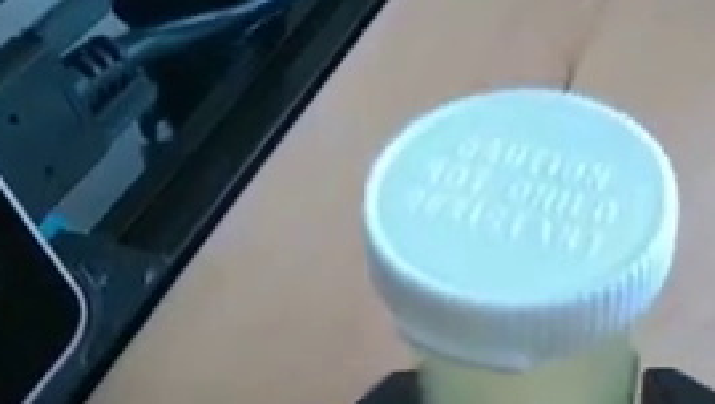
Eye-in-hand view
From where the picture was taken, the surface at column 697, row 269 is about 13.7 cm away.
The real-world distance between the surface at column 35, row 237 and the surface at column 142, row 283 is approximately 2.9 cm.
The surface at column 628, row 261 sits 6.4 cm from the camera.
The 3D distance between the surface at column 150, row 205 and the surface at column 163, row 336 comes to 3.0 cm.
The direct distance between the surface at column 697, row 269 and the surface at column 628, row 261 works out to 8.2 cm.
